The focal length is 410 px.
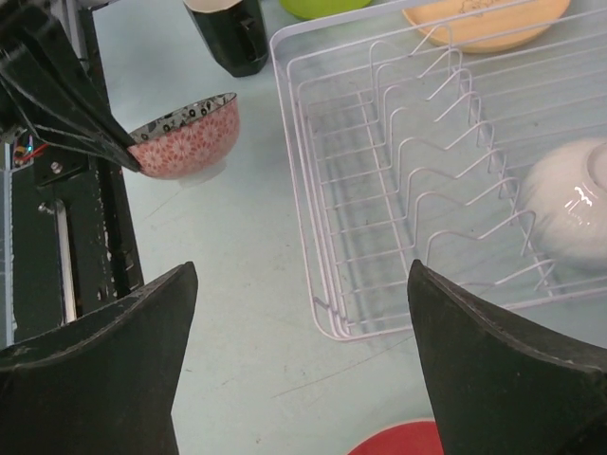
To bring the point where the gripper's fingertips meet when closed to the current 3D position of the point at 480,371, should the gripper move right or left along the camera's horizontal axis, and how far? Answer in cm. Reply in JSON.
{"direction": "right", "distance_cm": 4.0}

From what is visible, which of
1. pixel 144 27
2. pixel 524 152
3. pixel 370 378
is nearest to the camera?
pixel 370 378

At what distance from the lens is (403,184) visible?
433 mm

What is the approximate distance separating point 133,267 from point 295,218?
0.189 m

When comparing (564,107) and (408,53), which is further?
(408,53)

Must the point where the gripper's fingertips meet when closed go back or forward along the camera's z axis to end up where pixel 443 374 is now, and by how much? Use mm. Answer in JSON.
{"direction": "back", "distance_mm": 39}

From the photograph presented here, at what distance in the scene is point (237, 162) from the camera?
1.590 feet

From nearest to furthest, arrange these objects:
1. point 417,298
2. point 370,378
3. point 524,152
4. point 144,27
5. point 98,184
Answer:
point 417,298
point 370,378
point 524,152
point 98,184
point 144,27

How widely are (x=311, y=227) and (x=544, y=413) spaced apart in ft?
1.210

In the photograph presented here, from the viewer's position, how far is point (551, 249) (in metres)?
0.331

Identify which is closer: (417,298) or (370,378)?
(417,298)

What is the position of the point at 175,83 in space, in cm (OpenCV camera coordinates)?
(-17.6, -19.8, 56.2)

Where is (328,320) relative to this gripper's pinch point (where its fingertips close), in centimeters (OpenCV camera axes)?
(2.5, 7.1, 23.7)

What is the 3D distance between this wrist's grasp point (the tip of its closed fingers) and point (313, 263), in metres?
0.265

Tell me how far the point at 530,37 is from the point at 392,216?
275 mm

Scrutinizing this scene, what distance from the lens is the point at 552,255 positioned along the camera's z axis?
0.337 metres

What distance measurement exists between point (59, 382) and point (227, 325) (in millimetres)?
345

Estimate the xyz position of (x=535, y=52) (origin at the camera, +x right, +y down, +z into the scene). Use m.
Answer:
(0.273, -0.206, 0.475)

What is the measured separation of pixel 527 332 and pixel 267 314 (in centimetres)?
32.9

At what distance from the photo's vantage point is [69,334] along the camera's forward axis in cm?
8.5

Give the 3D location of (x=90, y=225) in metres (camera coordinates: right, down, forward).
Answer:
(-0.252, -0.003, 0.482)

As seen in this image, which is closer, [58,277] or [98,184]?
[58,277]

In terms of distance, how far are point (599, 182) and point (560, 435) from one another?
0.309 metres

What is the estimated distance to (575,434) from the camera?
6.0cm

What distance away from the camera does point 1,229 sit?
0.502 m

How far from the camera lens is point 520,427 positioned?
73mm

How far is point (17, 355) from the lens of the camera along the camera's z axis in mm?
72
